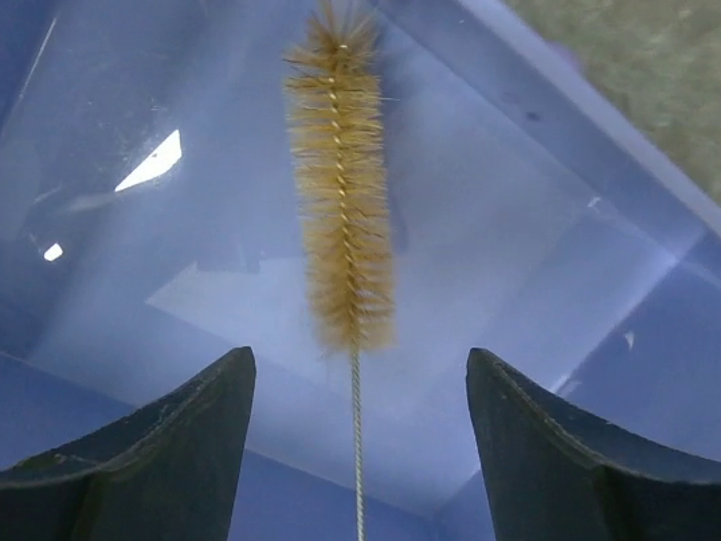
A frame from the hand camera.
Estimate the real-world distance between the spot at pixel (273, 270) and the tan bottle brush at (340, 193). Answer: Around 3.9 cm.
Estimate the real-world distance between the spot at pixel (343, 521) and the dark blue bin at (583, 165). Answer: Around 16.2 cm.
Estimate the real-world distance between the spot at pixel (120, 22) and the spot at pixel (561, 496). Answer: Around 15.2 cm.
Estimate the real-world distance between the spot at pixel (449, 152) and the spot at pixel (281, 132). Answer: Around 5.4 cm.
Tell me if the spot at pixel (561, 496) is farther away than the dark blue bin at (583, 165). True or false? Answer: False.
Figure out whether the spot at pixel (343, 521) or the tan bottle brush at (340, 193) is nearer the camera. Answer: The tan bottle brush at (340, 193).
